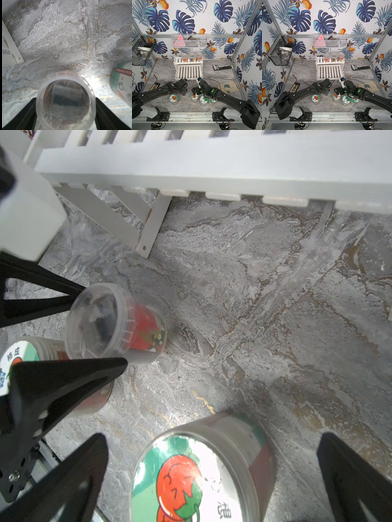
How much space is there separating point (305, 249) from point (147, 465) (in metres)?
0.223

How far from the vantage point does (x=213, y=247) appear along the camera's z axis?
0.866 feet

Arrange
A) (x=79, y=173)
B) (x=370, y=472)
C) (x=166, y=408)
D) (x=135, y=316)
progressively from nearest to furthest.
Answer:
(x=370, y=472) < (x=79, y=173) < (x=135, y=316) < (x=166, y=408)

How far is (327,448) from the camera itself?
87mm

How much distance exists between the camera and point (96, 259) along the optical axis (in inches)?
13.98

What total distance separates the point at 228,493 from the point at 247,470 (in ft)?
0.057

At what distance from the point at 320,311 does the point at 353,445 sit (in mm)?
107

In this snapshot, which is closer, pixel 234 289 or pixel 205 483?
pixel 205 483

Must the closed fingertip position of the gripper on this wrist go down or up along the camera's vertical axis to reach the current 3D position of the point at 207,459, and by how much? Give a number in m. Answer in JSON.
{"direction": "down", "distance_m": 0.025}

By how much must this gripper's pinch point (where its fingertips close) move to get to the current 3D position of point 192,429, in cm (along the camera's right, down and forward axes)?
(-1.1, 1.4, 4.8)

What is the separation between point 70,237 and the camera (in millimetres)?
397

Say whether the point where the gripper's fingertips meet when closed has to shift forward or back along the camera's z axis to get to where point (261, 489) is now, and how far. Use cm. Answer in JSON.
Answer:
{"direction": "forward", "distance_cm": 4.5}

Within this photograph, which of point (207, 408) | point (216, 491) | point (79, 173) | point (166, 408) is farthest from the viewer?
point (166, 408)

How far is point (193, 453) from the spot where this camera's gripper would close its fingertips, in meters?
0.048

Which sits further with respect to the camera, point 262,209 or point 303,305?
point 262,209

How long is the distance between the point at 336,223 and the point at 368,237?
0.032 meters

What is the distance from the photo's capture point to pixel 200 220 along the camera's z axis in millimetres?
281

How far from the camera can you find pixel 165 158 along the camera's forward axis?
0.115 meters

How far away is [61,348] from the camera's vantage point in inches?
9.95

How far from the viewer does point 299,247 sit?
8.53 inches

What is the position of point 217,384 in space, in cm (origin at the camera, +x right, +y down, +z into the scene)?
(2.2, 5.6, 22.8)

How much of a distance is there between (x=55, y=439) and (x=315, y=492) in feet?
1.042

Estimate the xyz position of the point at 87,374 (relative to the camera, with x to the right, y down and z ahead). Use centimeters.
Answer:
(-7.6, 3.2, 16.4)

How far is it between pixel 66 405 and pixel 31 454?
0.225 meters

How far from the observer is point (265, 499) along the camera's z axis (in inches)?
5.75

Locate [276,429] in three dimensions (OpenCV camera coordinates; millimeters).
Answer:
(73, 87, 194)

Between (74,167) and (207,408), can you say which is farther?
(207,408)
